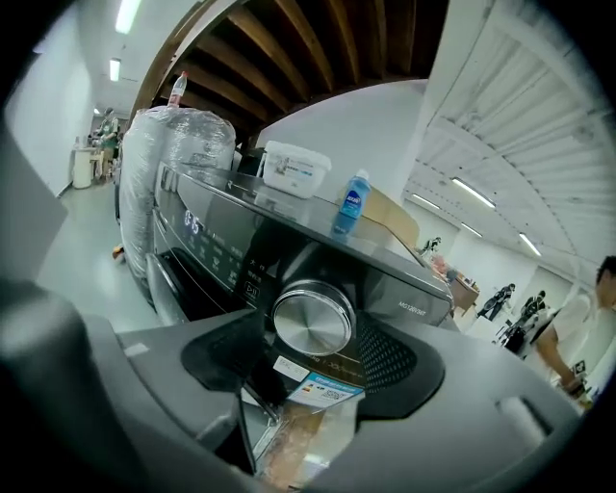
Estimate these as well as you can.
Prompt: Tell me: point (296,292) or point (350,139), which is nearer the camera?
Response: point (296,292)

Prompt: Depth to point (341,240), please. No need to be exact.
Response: 10 cm

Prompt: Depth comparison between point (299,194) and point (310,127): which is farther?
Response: point (310,127)

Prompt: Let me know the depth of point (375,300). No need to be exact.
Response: 10 cm

